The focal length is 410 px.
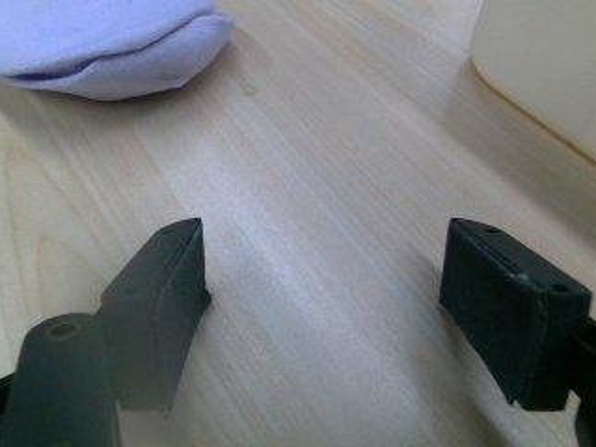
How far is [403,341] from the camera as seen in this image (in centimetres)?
10.2

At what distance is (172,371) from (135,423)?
31 millimetres

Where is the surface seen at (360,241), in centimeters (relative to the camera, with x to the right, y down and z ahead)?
(1.8, 0.5, 11.7)

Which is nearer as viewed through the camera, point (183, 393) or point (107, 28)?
point (183, 393)

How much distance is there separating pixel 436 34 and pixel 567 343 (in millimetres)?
140

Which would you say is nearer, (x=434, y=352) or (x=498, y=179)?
(x=434, y=352)

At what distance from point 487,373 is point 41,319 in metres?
0.11

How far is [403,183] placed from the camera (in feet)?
0.41

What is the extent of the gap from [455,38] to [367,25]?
0.04 metres

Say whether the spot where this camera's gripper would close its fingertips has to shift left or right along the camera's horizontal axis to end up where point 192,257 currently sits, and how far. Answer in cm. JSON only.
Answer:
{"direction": "left", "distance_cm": 2.8}

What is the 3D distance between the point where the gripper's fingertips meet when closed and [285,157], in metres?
0.04

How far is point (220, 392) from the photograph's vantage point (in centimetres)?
9.6

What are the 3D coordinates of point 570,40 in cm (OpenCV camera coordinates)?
(7.6, -5.1, 11.3)

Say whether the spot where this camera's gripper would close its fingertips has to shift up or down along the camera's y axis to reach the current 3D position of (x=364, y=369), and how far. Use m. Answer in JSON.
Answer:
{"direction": "down", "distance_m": 0.029}

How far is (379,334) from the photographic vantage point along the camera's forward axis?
0.10 m

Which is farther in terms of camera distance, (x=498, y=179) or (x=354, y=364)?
(x=498, y=179)

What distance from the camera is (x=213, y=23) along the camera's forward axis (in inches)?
5.16

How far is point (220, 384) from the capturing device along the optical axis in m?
0.10

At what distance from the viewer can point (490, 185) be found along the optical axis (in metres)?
0.13

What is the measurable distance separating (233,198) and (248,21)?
0.09m

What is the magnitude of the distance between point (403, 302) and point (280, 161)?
5.8cm

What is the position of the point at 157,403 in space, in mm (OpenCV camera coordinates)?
(-24, 30, 67)

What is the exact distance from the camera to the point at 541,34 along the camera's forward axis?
0.394ft

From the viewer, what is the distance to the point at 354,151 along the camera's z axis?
13.3cm

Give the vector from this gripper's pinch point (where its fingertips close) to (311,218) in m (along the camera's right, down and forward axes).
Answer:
(-0.002, -0.008, 0.007)
